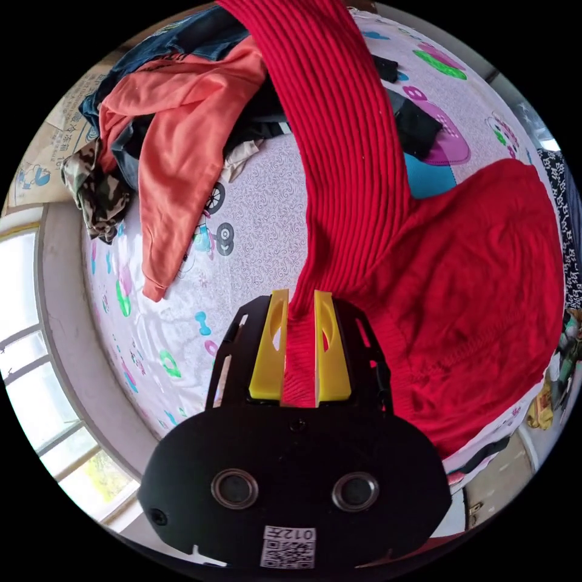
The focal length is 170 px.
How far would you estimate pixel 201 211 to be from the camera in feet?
0.621

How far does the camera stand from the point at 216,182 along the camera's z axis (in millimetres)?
177

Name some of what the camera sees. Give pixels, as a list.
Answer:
- red sweater (485, 291)
- patterned bedsheet (261, 213)
- orange garment (176, 151)

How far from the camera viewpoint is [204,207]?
190 mm

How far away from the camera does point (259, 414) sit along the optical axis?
50mm
